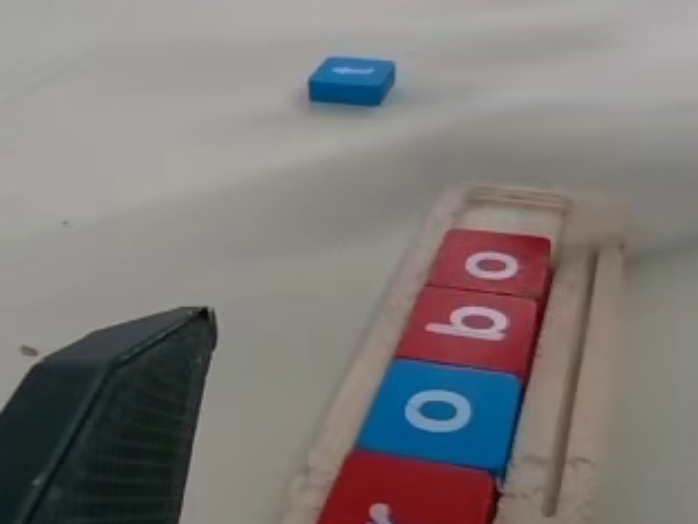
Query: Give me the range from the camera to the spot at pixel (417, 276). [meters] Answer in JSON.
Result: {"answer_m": 0.256}
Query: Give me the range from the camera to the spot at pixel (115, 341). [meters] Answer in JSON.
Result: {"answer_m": 0.085}
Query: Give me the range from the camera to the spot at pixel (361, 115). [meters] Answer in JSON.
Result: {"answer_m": 0.373}
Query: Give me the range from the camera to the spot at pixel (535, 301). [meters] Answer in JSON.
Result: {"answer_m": 0.230}
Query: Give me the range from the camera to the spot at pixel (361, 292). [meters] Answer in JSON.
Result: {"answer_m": 0.269}
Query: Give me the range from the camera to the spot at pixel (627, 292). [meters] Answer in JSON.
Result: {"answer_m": 0.261}
